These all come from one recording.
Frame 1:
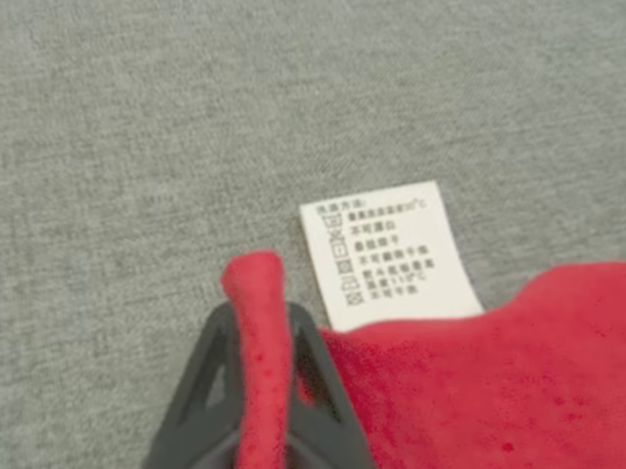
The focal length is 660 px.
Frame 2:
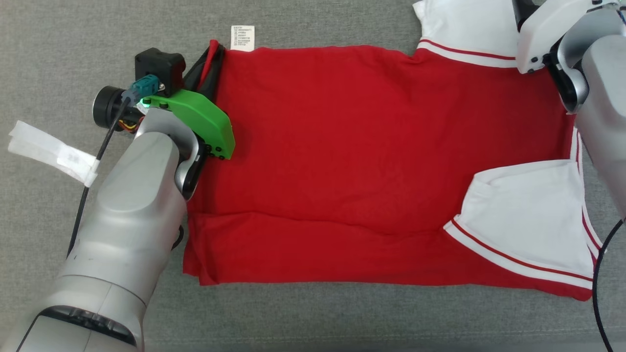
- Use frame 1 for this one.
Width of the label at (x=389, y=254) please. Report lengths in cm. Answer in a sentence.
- The physical width of the label at (x=389, y=254) comes out to 2.6 cm.
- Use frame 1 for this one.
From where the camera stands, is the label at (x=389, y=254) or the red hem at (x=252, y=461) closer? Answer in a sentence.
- Of the label at (x=389, y=254) and the red hem at (x=252, y=461), the camera is closer to the red hem.
